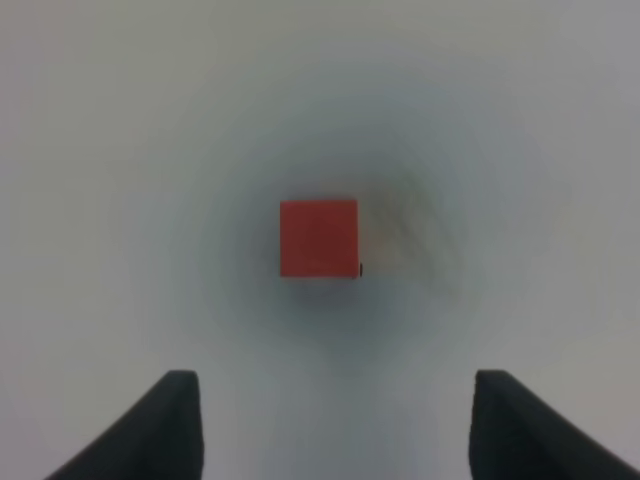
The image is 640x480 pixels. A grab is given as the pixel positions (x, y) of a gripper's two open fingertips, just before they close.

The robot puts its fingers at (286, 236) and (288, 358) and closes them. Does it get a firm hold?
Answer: No

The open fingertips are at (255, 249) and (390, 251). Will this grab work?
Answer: Yes

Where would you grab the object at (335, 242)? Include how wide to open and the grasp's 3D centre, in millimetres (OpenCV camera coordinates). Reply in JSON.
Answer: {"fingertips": [[268, 241], [377, 240]], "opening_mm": 62, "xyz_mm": [2, 2, 347]}

